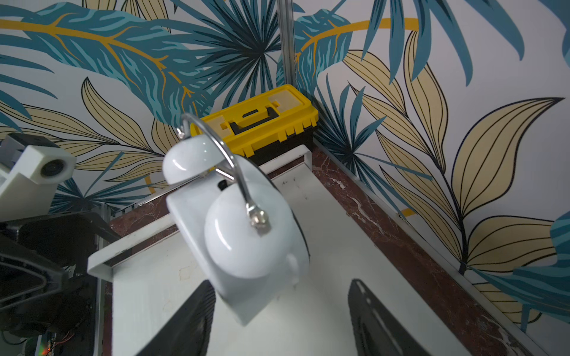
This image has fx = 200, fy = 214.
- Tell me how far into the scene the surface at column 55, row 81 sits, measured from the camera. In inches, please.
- roughly 17.2 inches
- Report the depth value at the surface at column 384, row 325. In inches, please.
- roughly 2.6 inches
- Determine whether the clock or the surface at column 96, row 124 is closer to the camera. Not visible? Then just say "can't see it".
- the clock
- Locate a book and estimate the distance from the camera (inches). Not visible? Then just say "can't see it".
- can't see it
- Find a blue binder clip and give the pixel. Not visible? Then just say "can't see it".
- can't see it
